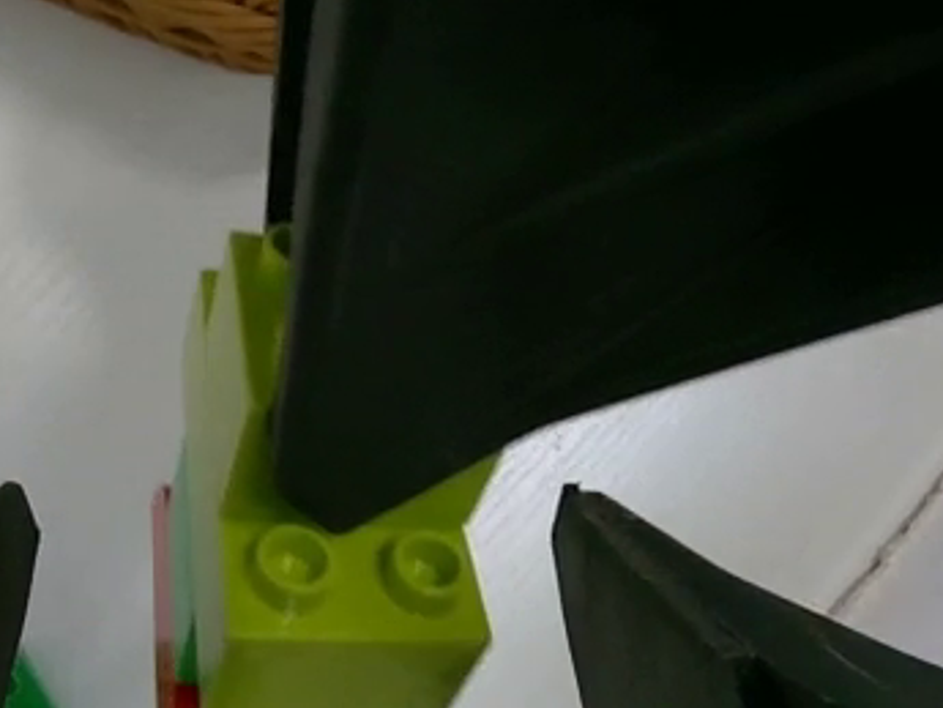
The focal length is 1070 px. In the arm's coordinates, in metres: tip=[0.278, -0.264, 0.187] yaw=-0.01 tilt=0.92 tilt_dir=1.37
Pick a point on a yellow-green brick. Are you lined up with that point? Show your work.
Yellow-green brick: at (362, 624)
Where the gripper would land, going straight down: (289, 514)
Gap right in the image ≈ 0.002 m
Gap up in the image ≈ -0.009 m
Image right, in the arm's axes = (cos(yaw), sin(yaw)) = (cos(-0.01), sin(-0.01)) = (1.000, -0.010)
Image up, in the arm's axes = (-sin(yaw), cos(yaw)) = (0.010, 1.000)
Move = gap right · image right + gap up · image up = 0.002 · (1.000, -0.010) + (-0.009) · (0.010, 1.000) = (0.002, -0.009) m
Goal = tip + move = (0.278, -0.264) + (0.002, -0.009) = (0.280, -0.273) m
Length of the move = √(0.002² + (-0.009)²) = 0.009 m
Lined up (within 0.02 m)? 0.009 < 0.02, so yes
